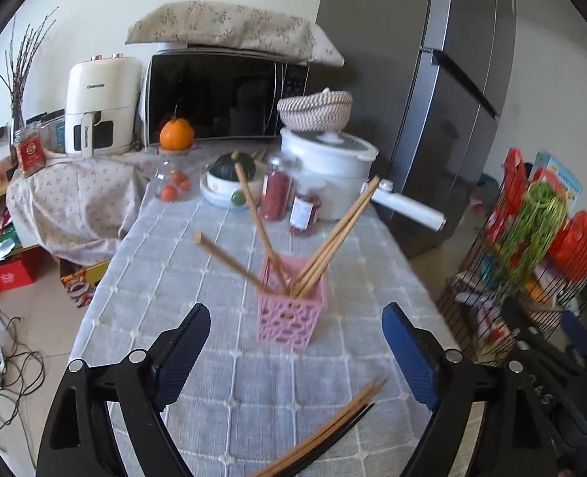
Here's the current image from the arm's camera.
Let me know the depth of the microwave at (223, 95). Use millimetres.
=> 543 millimetres, roughly.
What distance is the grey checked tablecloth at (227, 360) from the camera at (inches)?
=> Its depth is about 10.6 inches.
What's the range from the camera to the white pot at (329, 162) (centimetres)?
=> The white pot at (329, 162) sits about 47.2 centimetres away.
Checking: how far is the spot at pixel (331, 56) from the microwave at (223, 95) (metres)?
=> Best guess: 0.326 metres.
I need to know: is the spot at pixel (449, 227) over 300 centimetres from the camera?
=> no
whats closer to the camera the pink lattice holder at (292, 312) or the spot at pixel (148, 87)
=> The nearer one is the pink lattice holder at (292, 312).
